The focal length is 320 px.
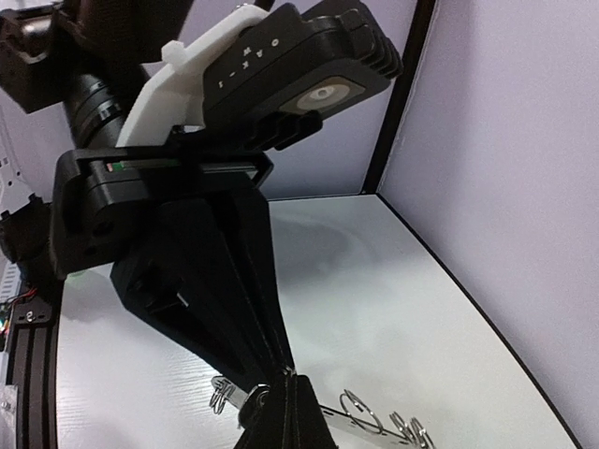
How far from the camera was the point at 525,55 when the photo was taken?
0.403 m

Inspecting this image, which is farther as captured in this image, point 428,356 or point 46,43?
point 428,356

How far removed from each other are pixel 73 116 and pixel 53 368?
1.186 ft

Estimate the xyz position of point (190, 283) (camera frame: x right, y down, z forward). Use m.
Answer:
(-0.033, 0.019, 0.101)

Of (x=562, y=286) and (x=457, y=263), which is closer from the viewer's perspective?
(x=562, y=286)

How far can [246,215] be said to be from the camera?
0.400 feet

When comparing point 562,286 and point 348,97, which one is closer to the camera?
point 348,97

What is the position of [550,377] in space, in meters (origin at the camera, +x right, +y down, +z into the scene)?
(0.468, 0.274, 0.399)

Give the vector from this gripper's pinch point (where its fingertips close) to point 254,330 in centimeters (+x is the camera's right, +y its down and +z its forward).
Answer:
(-1.3, -1.5, 1.4)

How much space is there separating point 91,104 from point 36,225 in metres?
0.322

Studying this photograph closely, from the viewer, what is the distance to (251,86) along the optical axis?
0.236ft

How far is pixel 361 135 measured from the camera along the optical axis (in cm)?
74.3

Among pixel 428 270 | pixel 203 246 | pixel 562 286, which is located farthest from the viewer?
pixel 428 270

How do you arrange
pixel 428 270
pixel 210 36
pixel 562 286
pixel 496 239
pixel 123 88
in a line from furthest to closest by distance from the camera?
pixel 428 270, pixel 496 239, pixel 562 286, pixel 123 88, pixel 210 36

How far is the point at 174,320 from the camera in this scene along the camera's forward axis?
125mm

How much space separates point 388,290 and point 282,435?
1.688 feet

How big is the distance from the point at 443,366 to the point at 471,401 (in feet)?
0.246

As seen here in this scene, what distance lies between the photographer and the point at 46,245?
353 mm

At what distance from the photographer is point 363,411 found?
1.175ft

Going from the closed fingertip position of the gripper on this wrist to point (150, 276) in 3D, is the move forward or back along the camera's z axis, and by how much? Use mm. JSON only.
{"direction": "forward", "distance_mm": 28}

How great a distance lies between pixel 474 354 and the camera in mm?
447

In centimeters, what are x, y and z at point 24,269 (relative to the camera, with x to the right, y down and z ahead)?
(-38.3, 6.4, 34.7)

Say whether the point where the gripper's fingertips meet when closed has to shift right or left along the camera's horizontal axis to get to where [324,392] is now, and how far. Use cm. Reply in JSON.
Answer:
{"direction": "right", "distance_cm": 4.2}

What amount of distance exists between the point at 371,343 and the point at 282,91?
44.6 cm

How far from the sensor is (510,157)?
0.478m

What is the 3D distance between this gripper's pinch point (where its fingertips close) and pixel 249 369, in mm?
20

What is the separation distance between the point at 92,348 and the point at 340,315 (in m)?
0.369
